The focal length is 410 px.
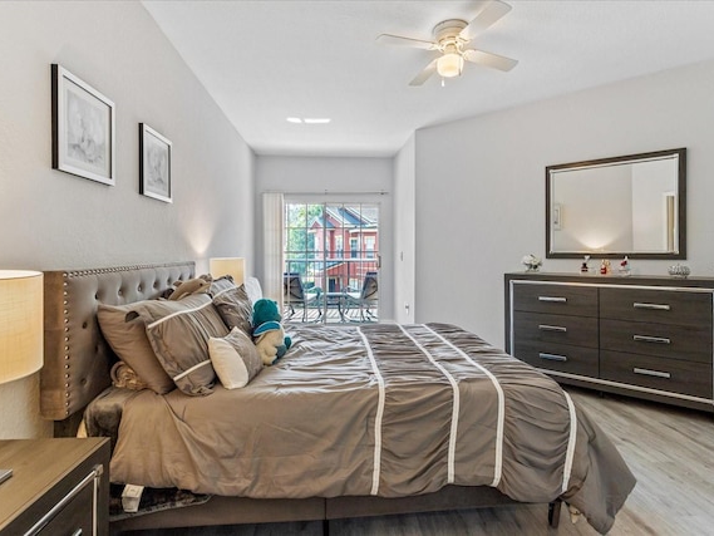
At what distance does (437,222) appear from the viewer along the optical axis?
4.66 meters

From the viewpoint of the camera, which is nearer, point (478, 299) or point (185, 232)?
point (185, 232)

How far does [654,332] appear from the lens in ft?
9.94

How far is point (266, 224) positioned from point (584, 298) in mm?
4145

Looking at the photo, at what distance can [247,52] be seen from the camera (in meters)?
2.87

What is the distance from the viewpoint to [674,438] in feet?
8.59

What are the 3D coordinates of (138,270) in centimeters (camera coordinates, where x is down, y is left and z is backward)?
(1, 111, -208)

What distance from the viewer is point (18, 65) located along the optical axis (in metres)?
1.40

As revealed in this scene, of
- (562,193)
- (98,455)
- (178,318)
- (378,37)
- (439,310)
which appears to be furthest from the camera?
(439,310)

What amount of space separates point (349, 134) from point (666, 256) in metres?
3.40

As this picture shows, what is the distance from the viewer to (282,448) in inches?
61.1

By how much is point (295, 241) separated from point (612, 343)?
13.8ft

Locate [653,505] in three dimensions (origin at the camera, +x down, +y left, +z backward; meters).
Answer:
(1.11, -1.39, -1.93)

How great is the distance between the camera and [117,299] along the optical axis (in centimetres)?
184

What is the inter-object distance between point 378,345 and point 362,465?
881mm

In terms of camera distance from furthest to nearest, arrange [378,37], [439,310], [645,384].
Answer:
[439,310]
[645,384]
[378,37]

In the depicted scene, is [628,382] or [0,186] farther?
[628,382]

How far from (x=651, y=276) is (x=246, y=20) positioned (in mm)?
3362

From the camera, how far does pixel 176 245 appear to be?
2830 millimetres

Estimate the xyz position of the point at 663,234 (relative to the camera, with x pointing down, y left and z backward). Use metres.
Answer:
(-0.27, -2.47, -3.33)

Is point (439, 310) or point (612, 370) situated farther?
point (439, 310)

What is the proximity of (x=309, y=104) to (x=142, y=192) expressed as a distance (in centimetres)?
211

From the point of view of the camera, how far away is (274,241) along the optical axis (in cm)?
592
